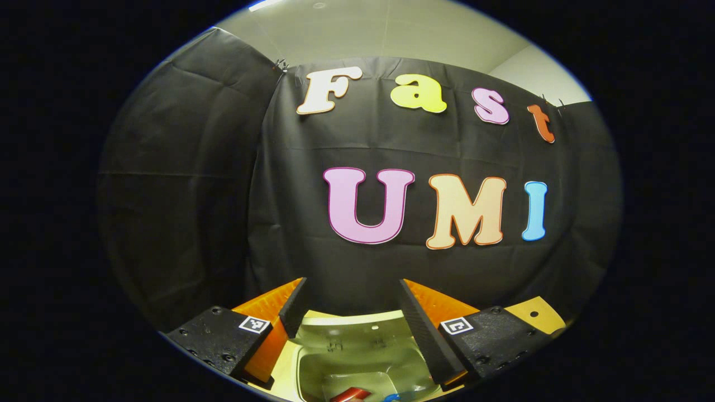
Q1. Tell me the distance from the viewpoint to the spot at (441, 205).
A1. 54.3cm

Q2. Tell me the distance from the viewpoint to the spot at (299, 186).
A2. 60.8cm

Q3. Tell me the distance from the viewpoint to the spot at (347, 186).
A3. 58.4cm

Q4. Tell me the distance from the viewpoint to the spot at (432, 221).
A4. 55.0cm

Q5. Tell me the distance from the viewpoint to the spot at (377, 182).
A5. 57.1cm

